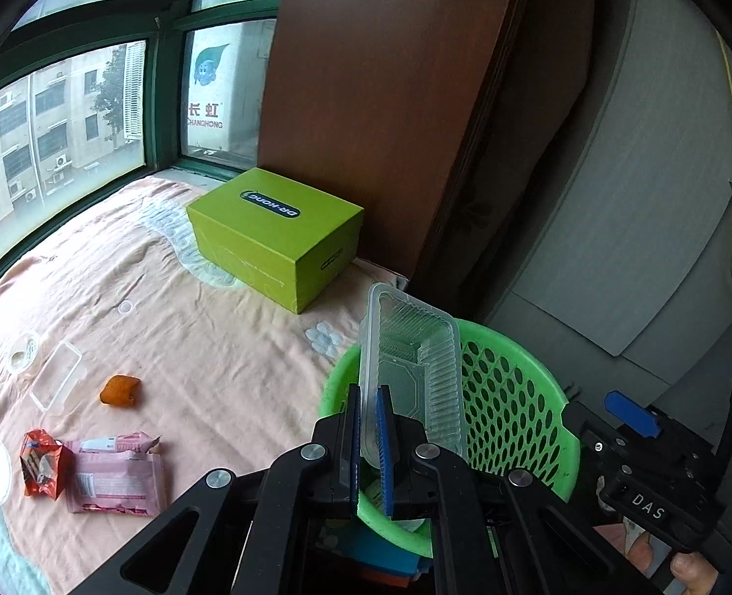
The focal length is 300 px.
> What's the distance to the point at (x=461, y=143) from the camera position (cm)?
31.5
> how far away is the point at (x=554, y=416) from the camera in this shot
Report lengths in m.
0.274
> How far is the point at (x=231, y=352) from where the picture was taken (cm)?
30.4
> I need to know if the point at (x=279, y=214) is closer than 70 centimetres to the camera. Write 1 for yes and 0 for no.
1
